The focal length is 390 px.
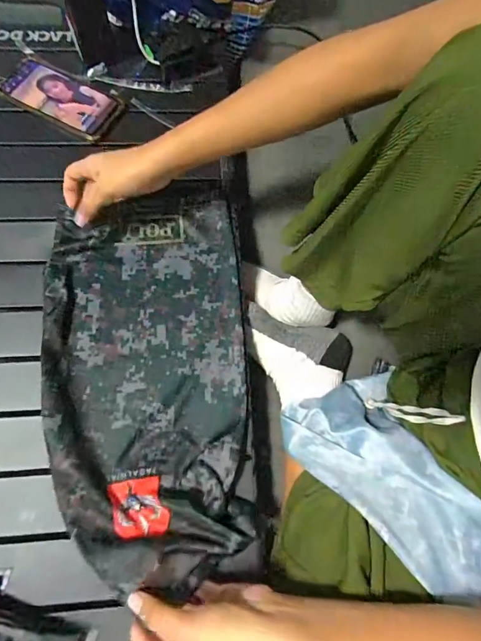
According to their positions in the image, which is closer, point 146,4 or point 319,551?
point 319,551

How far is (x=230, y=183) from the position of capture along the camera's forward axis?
525mm

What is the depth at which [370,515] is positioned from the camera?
15.07 inches

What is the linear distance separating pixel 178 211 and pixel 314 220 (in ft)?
0.79

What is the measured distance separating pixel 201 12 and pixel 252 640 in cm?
75.8

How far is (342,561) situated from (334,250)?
0.917 feet

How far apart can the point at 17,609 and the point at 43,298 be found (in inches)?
11.69

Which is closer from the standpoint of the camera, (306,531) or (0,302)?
(306,531)

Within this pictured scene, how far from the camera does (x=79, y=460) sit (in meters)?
0.39

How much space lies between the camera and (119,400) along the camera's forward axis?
0.43 m

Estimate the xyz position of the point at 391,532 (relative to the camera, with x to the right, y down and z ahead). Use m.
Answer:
(0.138, 0.192, 0.377)

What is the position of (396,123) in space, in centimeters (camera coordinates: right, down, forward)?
(9.5, -12.0, 23.2)

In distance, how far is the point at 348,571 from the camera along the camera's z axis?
1.195ft

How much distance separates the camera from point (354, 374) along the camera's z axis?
0.59 meters

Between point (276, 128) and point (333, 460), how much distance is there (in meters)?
0.34

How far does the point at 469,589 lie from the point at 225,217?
444 millimetres

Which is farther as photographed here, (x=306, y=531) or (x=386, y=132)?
(x=306, y=531)

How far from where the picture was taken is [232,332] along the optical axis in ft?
1.52

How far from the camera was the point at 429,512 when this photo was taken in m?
0.39

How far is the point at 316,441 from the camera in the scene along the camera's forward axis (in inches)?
17.75

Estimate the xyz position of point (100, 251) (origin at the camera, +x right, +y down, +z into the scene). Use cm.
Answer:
(-17.5, -8.7, 47.9)

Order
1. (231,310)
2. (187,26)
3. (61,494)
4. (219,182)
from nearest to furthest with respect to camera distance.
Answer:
(61,494)
(231,310)
(219,182)
(187,26)

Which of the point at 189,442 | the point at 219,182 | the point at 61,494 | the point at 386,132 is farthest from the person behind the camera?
the point at 219,182
